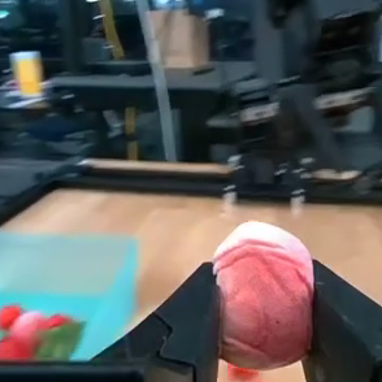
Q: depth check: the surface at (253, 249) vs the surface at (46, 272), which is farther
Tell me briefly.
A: The farther one is the surface at (46, 272).
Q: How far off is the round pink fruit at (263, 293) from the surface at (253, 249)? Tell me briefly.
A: Estimated: 10 mm.
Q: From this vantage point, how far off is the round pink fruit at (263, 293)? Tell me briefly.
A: I'd say 86 mm.
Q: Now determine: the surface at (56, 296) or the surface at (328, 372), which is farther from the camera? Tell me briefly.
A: The surface at (56, 296) is further away.
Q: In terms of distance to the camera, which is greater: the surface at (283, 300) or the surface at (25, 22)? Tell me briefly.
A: The surface at (25, 22) is more distant.
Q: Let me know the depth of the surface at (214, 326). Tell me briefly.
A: 86 mm or so.
